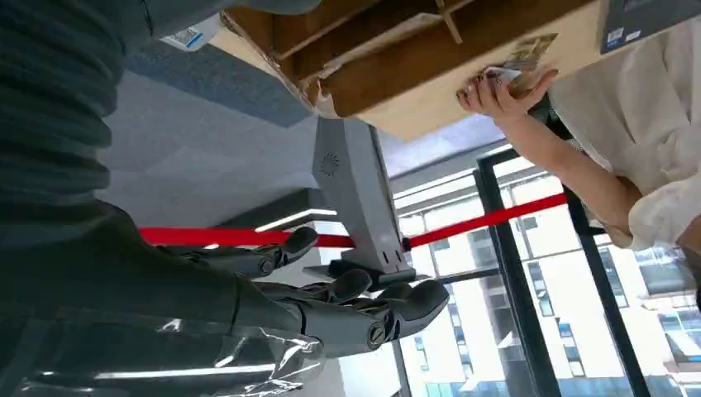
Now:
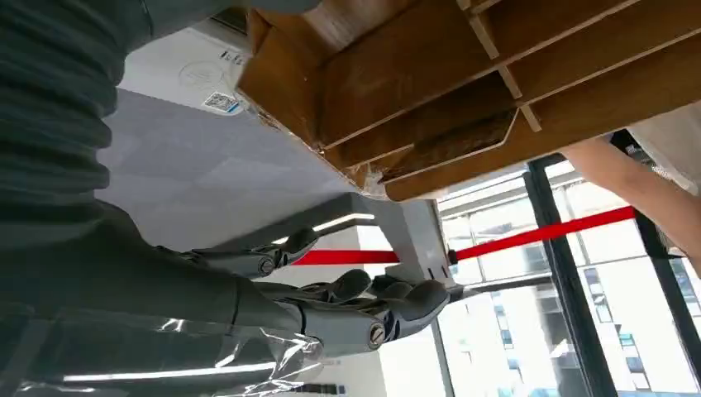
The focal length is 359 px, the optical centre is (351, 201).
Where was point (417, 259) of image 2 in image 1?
[372, 243]
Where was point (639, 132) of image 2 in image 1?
[568, 117]
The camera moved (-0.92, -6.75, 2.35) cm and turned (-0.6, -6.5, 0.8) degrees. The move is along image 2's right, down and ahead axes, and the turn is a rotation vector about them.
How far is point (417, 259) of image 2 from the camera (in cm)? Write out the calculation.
In image 1: (372, 243)
Lens distortion: small
With the camera's turn undone = (372, 243) rotated by (0.6, 6.5, -0.8) degrees = (414, 239)
Shift in y = 239 - 259 = -20 px
Pixels from centre = 239 - 201 = 38 px
Depth = (focal length * move down - pixels from centre * move ahead) / shift = (359 * (-6.75) - 38 * 2.35) / (-20) = (-2423.25 - 89.3) / (-20) = -2512.55 / (-20) = 125.6 cm
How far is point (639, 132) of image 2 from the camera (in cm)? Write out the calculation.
In image 1: (568, 117)
Lens distortion: small
With the camera's turn undone = (568, 117) rotated by (0.6, 6.5, -0.8) degrees = (627, 102)
Shift in y = 102 - 132 = -30 px
Pixels from centre = 102 - 201 = -99 px
Depth = (focal length * move down - pixels from centre * move ahead) / shift = (359 * (-6.75) - (-99) * 2.35) / (-30) = (-2423.25 - (-232.65)) / (-30) = -2190.6 / (-30) = 73.0 cm
